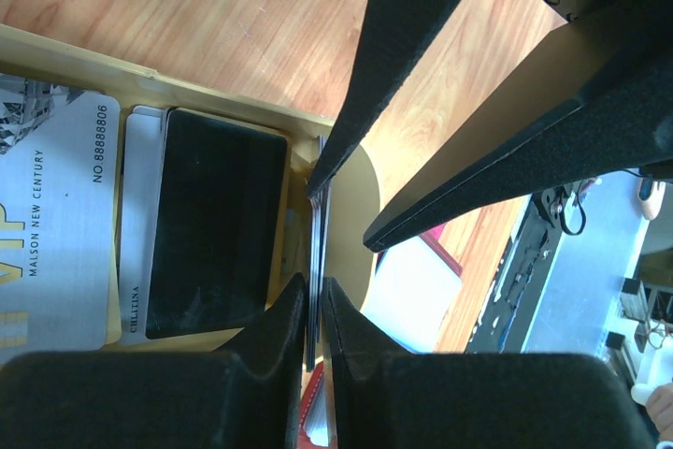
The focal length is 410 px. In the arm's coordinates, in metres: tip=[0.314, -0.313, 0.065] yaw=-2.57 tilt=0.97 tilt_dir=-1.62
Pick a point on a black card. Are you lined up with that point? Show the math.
Black card: at (223, 172)
Spot straight below the gripper: (263, 261)
Gap right in the image: about -0.020 m
Gap up in the image: about 0.038 m
Image right, in the arm's axes = (cos(yaw), sin(yaw)) = (cos(-2.57), sin(-2.57)) = (-0.841, -0.541)
Image up, in the arm's axes = (-sin(yaw), cos(yaw)) = (0.541, -0.841)
Move = gap right * image right + gap up * image up = -0.020 * (-0.841, -0.541) + 0.038 * (0.541, -0.841) = (0.037, -0.021) m
New position = tip + move = (0.314, -0.313) + (0.037, -0.021) = (0.351, -0.334) m
Distance to move = sqrt(0.037^2 + (-0.021)^2) = 0.043 m
Lined up (within 0.02 m)? 0.043 >= 0.02, so no
